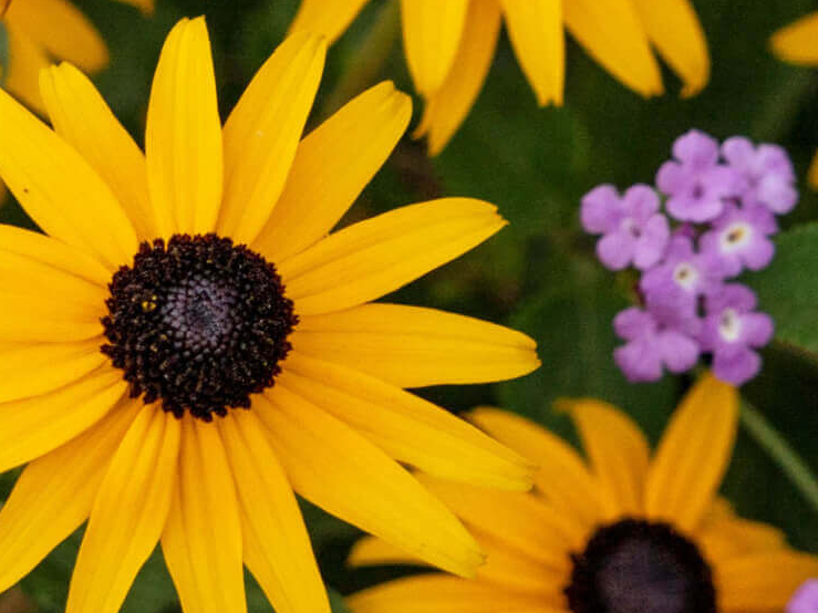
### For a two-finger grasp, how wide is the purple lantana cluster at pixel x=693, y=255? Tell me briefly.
Something like 2.5 centimeters.

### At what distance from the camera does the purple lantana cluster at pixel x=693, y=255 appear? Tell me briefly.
The camera is 31.5 centimeters from the purple lantana cluster at pixel x=693, y=255.

